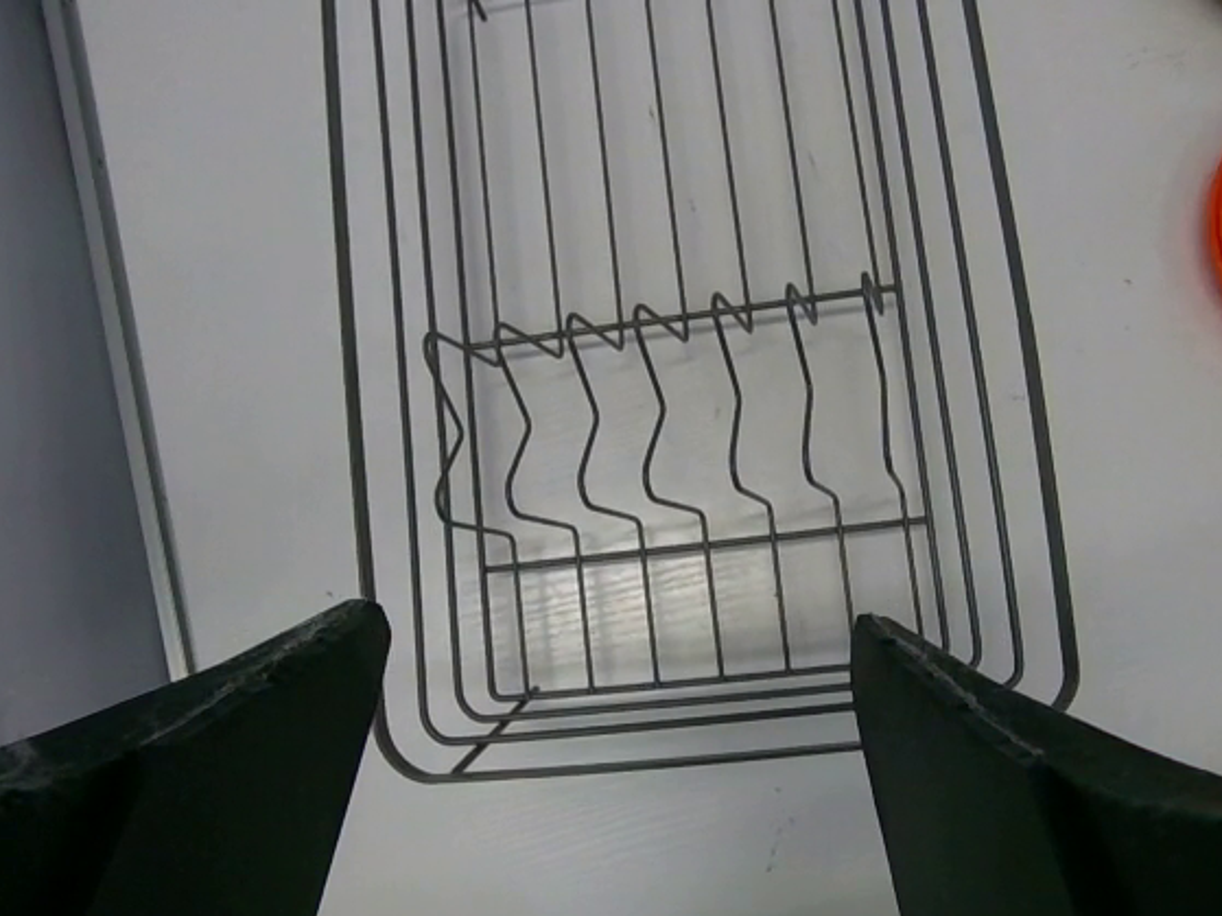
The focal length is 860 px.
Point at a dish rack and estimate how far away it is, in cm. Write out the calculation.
Pixel: (694, 370)
Edges: (346, 396), (1035, 342)
Span in the image = √((1035 − 346)² + (396 − 342)²) = 691 px
True span ≈ 34.3 cm
Depth = focal length × true span ÷ span in the image = 860 × 34.3 ÷ 691 = 42.7 cm
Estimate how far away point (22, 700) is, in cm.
38.6
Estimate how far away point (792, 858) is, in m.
0.400
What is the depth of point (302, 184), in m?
0.456
